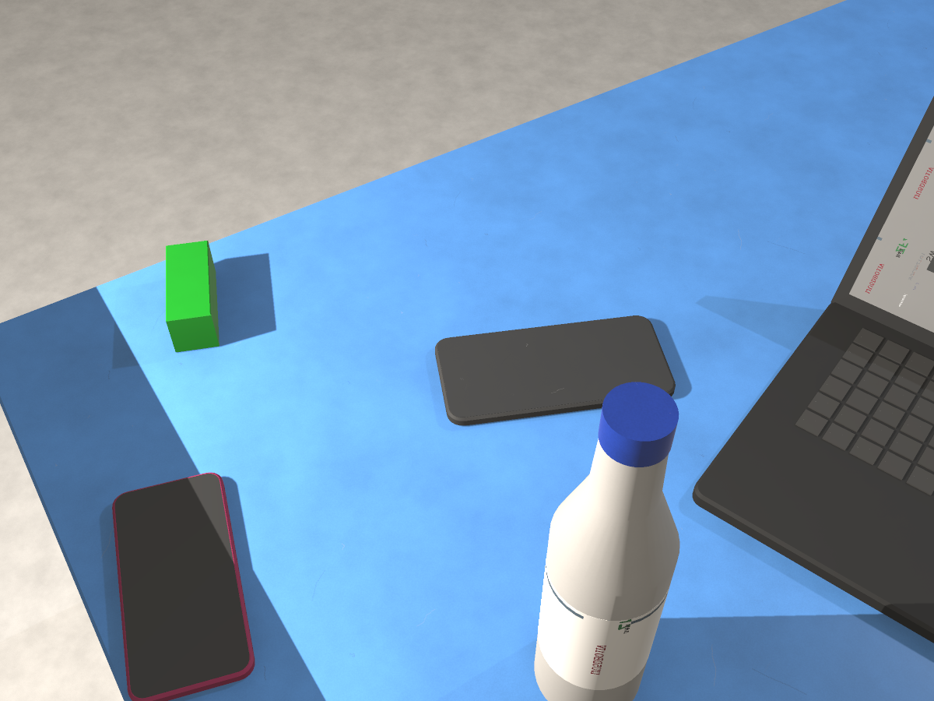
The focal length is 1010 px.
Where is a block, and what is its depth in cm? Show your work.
Location: (191, 297)
Edge pixels: (166, 297), (217, 295)
Span in the image = sqrt((217 - 166)^2 + (297 - 295)^2) = 51 px
Physical span ≈ 3.5 cm
Distance from the camera = focal length * physical span / span in the image = 1010 * 3.5 / 51 = 69.3 cm
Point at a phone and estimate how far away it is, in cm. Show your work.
Location: (180, 590)
Edge pixels: (120, 598), (239, 577)
Span in the image = sqrt((239 - 120)^2 + (598 - 577)^2) = 121 px
Physical span ≈ 6.9 cm
Distance from the camera = focal length * physical span / span in the image = 1010 * 6.9 / 121 = 57.6 cm
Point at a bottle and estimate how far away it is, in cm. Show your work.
Location: (610, 556)
Edge pixels: (549, 535), (678, 551)
Span in the image = sqrt((678 - 549)^2 + (551 - 535)^2) = 130 px
Physical span ≈ 5.8 cm
Distance from the camera = focal length * physical span / span in the image = 1010 * 5.8 / 130 = 45.1 cm
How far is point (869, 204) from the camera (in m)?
0.842
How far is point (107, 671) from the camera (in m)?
1.456
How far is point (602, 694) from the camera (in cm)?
52.2
